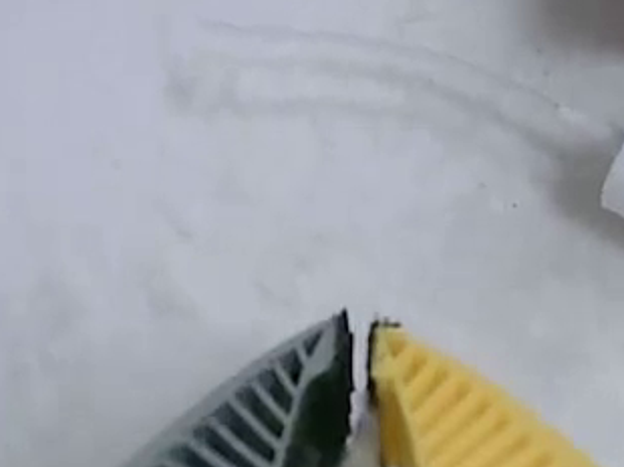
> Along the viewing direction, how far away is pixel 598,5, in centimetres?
Approximately 19.9 cm.
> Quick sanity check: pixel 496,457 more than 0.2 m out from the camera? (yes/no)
No
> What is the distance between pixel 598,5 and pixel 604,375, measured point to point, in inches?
Around 3.4 in, point to point.
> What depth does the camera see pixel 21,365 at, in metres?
I'd estimate 0.220 m.
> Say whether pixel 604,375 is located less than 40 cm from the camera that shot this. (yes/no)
Yes
